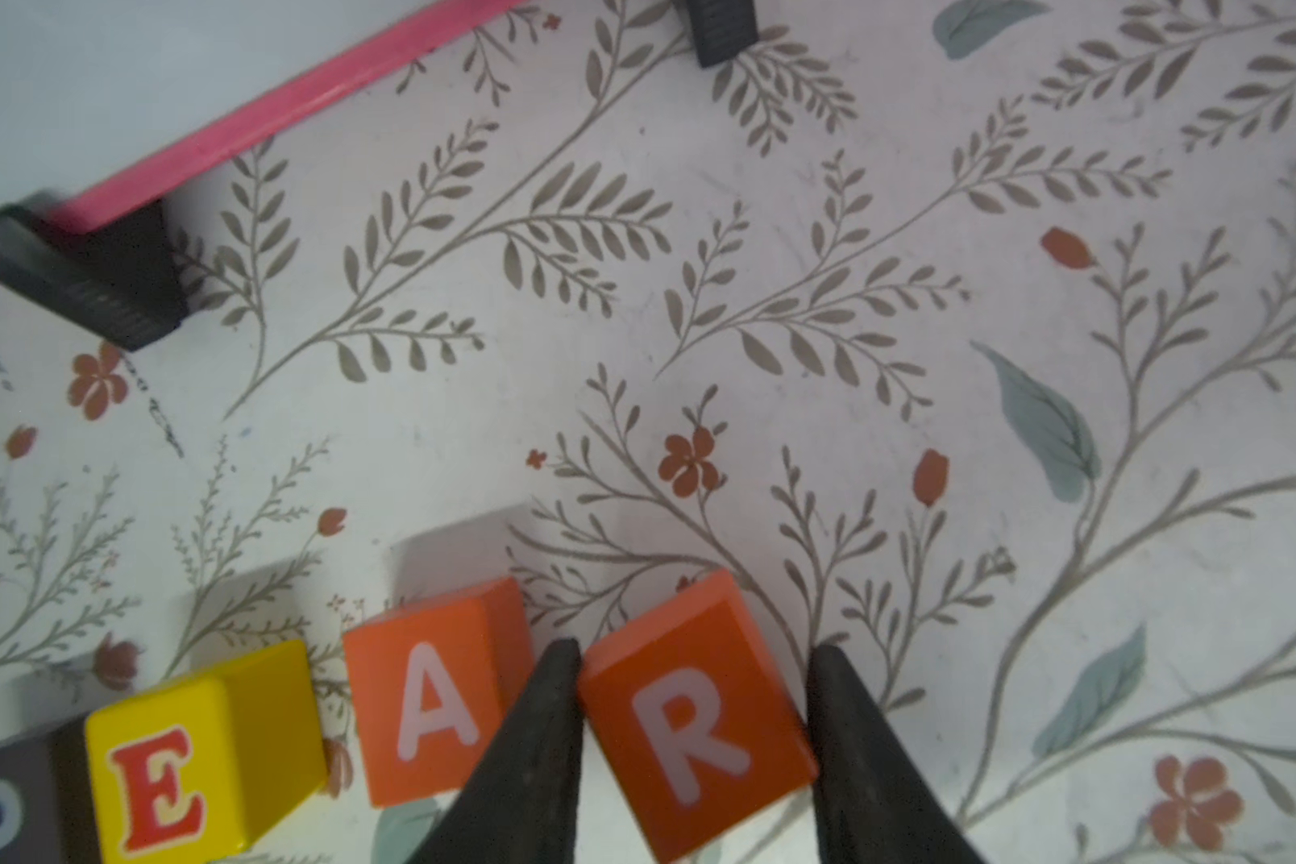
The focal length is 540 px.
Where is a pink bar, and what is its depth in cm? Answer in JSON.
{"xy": [438, 29], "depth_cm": 10.3}
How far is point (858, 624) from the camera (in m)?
0.11
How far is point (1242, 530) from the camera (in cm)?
10.0
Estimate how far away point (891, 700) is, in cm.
10.4
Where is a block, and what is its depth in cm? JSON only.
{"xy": [684, 697], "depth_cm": 8.8}
